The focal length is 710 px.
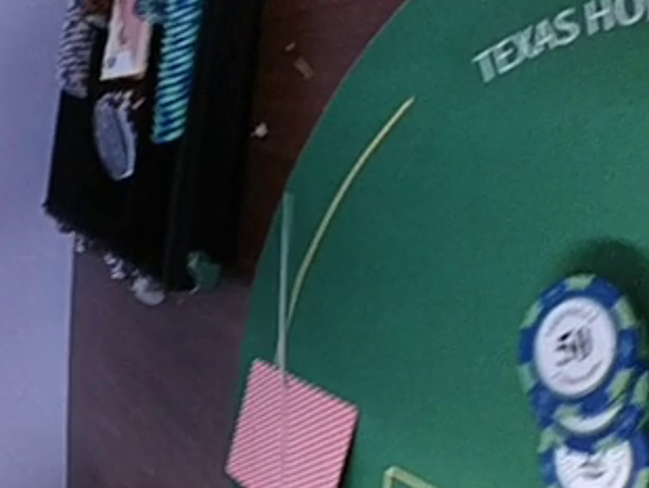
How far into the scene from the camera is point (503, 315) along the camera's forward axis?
22.9cm

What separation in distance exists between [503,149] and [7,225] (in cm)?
60.2

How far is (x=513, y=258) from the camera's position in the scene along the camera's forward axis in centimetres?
22.6

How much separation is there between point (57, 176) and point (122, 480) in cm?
26.4

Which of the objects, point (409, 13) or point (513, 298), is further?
point (409, 13)

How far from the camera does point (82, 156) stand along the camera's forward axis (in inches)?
21.95

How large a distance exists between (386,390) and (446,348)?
0.04 metres

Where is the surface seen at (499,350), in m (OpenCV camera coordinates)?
(0.058, 0.036, 0.230)

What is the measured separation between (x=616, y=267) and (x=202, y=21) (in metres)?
0.24

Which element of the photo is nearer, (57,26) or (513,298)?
(513,298)

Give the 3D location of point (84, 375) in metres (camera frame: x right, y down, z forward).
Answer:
(-0.225, 0.127, 0.640)

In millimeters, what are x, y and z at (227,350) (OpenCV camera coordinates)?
(-55, 61, 398)

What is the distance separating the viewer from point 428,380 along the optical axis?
0.850 feet

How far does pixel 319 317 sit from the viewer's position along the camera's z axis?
1.043ft

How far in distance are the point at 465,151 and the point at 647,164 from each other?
0.07m

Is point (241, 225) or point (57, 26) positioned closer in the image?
point (241, 225)

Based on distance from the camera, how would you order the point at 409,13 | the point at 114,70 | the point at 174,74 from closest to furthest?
the point at 409,13 → the point at 174,74 → the point at 114,70

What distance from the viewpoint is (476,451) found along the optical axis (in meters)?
0.24

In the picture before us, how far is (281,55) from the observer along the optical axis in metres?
0.35

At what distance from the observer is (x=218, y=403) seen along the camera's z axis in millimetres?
406

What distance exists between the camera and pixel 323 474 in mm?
298

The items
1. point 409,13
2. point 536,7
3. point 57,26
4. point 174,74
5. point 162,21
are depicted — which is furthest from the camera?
point 57,26

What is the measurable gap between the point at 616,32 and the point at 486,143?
6.1cm
